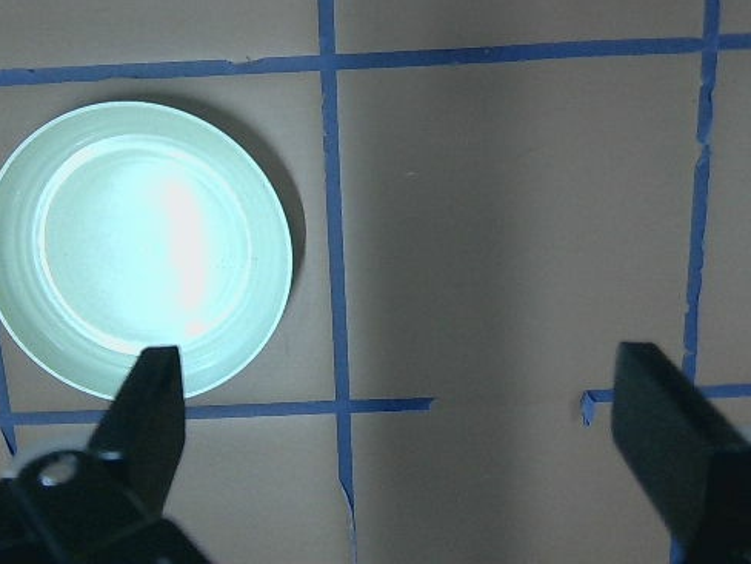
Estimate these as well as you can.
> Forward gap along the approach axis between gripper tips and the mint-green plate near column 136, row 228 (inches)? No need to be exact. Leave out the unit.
12
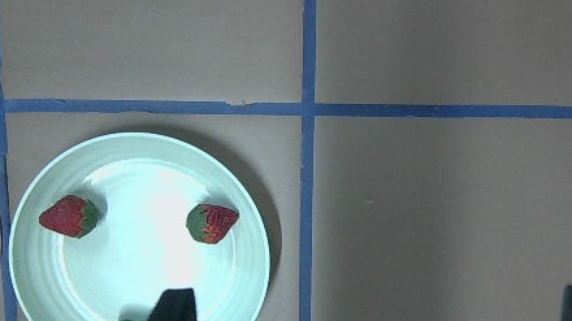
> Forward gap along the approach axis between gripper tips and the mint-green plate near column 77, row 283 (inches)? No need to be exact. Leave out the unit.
12
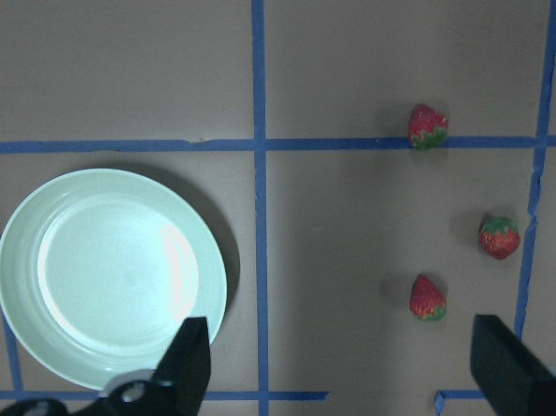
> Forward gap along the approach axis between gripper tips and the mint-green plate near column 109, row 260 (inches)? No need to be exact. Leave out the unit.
9
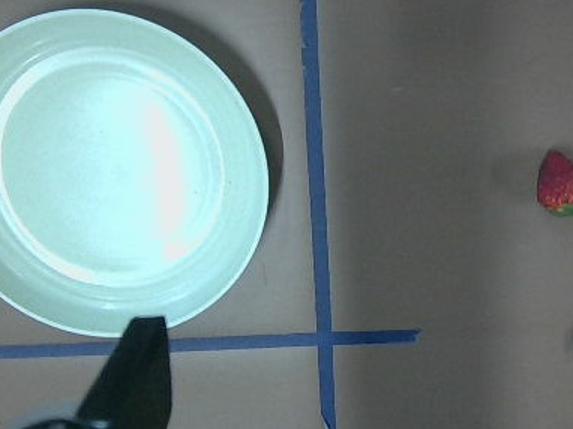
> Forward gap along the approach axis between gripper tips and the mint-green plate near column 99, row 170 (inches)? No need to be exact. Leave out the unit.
11
